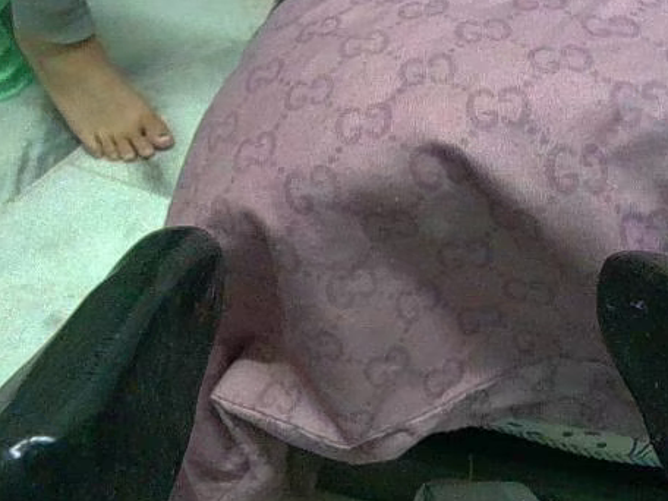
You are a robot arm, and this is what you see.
I need to know: is the spot at pixel (591, 135) nearer the camera than the spot at pixel (176, 429) is? True or false?
Answer:
false
I need to know: is the spot at pixel (403, 19) nearer the camera than the spot at pixel (87, 459) is? True or false?
Answer:
false
I need to know: is the spot at pixel (260, 268) nearer the camera than the spot at pixel (598, 302) is? True or false?
Answer:
false
How far does the spot at pixel (635, 15) lie from the point of view of this shot?
Answer:
about 166 mm
